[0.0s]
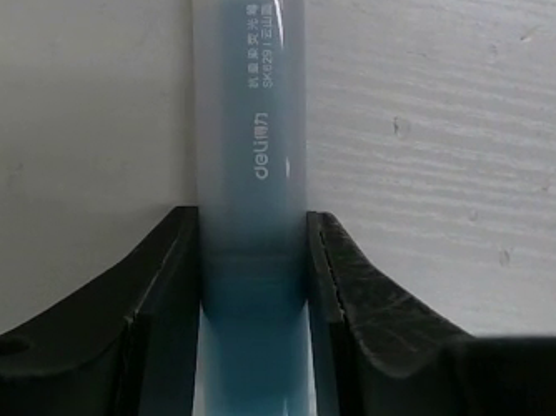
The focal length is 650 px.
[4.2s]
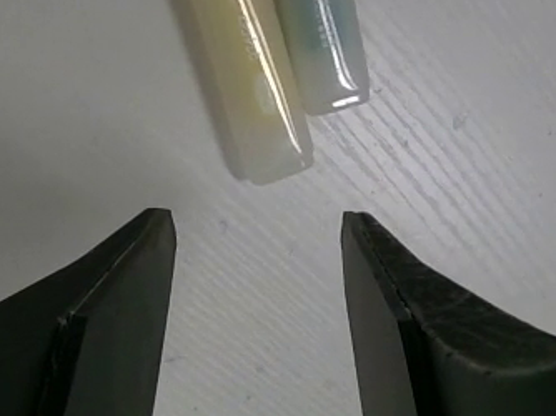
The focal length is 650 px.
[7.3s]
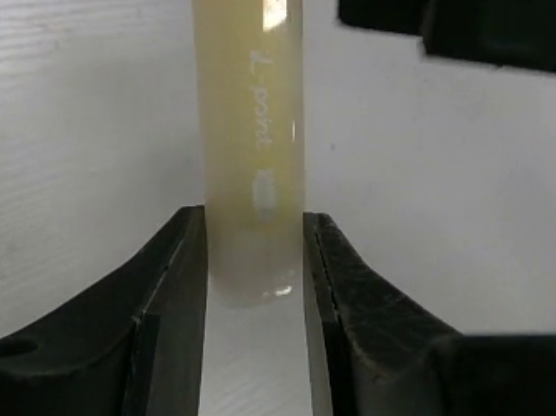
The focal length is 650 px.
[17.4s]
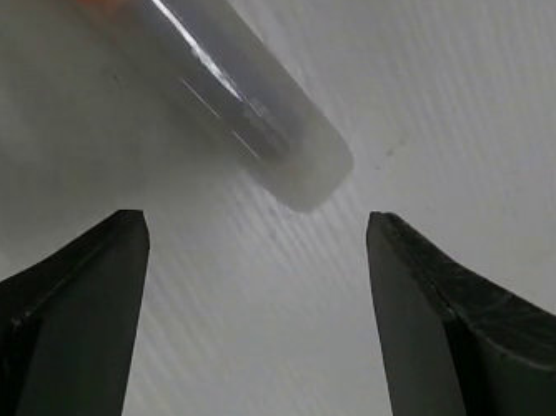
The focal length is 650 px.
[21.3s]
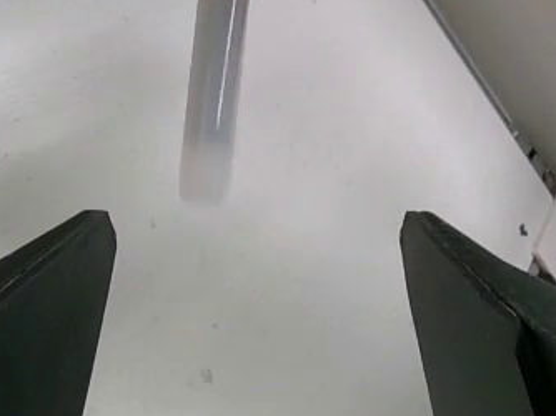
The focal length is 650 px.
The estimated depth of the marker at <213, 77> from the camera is 20.0 cm.
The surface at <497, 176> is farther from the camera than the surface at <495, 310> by 53.9 cm.
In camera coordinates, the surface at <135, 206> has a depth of 34.7 cm.
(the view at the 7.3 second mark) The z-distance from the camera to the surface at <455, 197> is 40.3 cm.
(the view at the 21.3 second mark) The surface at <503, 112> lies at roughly 72.3 cm from the camera.
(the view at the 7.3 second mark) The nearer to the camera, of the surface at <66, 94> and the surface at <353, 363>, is the surface at <353, 363>.
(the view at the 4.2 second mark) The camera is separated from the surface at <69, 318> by 8.7 cm.
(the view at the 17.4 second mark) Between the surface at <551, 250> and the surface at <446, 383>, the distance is 16.2 cm.
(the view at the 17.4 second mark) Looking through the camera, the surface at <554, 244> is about 22.6 cm away.
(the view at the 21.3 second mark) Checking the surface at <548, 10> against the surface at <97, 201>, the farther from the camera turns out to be the surface at <548, 10>.
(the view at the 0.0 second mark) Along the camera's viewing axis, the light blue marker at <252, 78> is 13.3 cm out.
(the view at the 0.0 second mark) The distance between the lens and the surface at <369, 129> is 14.9 cm.
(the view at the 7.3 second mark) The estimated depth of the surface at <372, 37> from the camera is 37.1 cm.
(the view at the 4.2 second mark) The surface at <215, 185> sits 20.5 cm from the camera.
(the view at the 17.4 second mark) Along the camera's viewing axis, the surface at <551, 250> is 22.7 cm out.
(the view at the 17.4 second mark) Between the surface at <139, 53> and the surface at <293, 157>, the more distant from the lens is the surface at <293, 157>.
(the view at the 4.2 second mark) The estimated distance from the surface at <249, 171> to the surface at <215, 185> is 1.1 cm.
